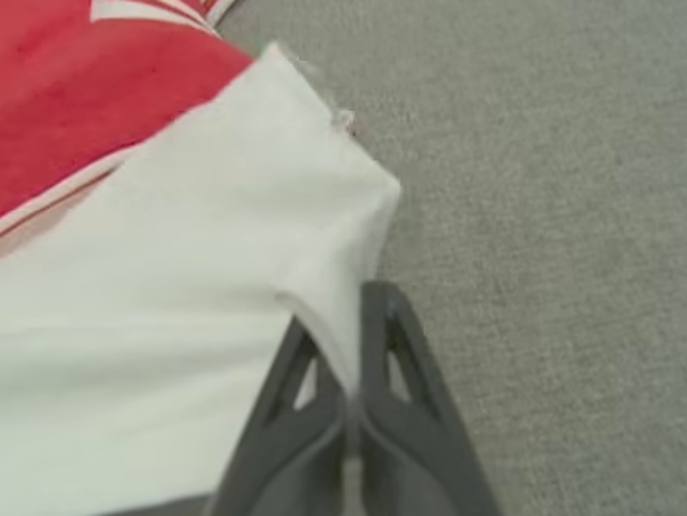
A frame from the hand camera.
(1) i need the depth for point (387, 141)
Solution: That's 21.4 centimetres.
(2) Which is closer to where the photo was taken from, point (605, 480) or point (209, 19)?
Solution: Point (605, 480), it seems.
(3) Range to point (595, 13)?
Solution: Depth: 24.4 centimetres.
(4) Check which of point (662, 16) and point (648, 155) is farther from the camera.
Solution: My answer is point (662, 16).
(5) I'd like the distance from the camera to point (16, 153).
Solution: 20.8 centimetres from the camera.
